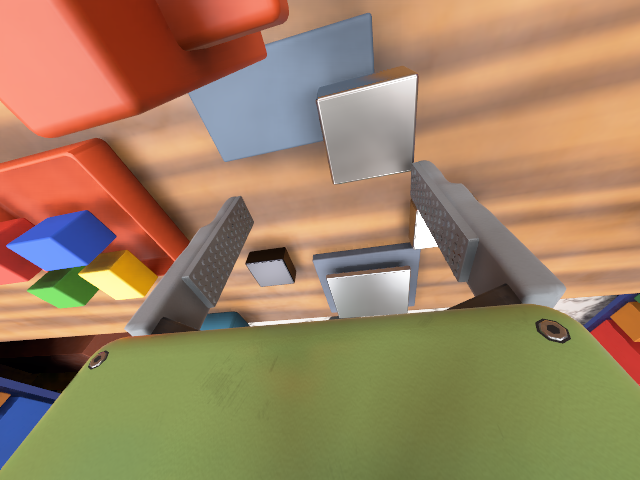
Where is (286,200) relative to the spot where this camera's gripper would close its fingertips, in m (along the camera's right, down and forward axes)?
(-0.038, -0.013, 0.093)

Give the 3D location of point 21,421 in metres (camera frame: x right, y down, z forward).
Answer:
(-1.805, 1.097, 1.363)

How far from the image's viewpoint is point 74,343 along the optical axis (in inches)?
69.81

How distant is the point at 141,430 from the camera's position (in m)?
0.040

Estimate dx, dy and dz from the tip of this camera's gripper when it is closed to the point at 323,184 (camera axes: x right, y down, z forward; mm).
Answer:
(1, -27, 79)

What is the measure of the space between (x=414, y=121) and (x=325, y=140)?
1.86 inches

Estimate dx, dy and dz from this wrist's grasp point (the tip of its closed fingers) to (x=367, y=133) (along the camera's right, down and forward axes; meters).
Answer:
(0.023, -0.030, -0.021)

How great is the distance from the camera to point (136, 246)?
289 millimetres

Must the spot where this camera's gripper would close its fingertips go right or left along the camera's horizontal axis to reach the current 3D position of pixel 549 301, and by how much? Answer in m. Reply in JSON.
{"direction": "right", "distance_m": 0.055}

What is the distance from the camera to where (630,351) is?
5.344 ft

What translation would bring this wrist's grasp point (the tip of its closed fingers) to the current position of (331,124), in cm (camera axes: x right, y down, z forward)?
(0.3, -3.3, -2.4)

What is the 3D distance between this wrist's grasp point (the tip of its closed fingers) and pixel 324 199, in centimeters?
9.2

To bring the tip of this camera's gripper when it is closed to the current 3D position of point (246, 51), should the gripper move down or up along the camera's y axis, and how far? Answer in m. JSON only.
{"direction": "up", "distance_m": 0.033}

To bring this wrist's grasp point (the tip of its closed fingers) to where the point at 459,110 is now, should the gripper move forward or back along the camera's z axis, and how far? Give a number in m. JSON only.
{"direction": "forward", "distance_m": 0.031}

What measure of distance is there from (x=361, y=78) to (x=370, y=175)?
0.169 feet

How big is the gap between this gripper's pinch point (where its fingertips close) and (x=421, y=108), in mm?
110

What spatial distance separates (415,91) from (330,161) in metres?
0.053

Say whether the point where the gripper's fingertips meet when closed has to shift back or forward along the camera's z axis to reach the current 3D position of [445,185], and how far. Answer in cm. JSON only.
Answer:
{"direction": "back", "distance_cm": 4.3}

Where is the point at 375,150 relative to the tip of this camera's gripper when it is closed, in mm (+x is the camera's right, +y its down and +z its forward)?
(29, -23, -15)

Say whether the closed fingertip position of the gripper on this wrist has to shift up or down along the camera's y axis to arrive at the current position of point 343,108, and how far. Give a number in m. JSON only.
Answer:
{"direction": "up", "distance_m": 0.039}
